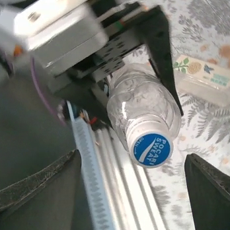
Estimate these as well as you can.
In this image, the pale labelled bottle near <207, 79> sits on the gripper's right.
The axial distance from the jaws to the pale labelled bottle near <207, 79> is 0.274 m.
